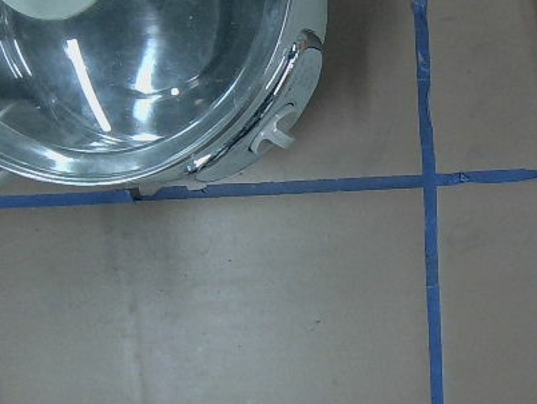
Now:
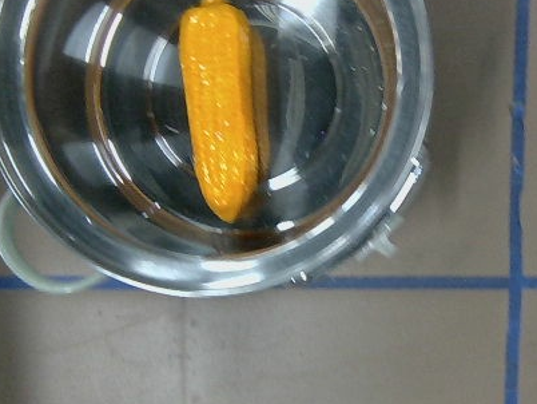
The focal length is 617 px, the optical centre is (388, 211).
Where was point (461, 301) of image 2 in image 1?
[378, 201]
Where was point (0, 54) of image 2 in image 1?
out of view
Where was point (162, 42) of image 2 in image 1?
out of view
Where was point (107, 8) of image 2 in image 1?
out of view
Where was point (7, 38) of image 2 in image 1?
out of view
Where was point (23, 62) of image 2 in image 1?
out of view
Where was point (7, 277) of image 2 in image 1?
out of view
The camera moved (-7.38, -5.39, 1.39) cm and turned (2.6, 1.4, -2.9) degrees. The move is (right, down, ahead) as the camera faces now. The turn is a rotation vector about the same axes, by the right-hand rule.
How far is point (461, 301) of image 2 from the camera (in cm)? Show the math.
In image 1: (378, 201)
Lens distortion: small
Corrected for the turn = (378, 201) rotated by (-2.6, -1.4, 2.9) degrees = (363, 228)
Shift in x = 363 − 461 = -98 px
Pixels from centre = 363 − 388 = -25 px
Depth = (focal length × move right − pixels from centre × move ahead) ÷ shift = (617 × (-7.38) − (-25) × 1.39) ÷ (-98) = (-4553.46 − (-34.75)) ÷ (-98) = -4518.71 ÷ (-98) = 46.1 cm
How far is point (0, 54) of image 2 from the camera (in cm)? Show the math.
In image 1: out of view, so can't triangulate
Estimated depth ≈ 32.6 cm
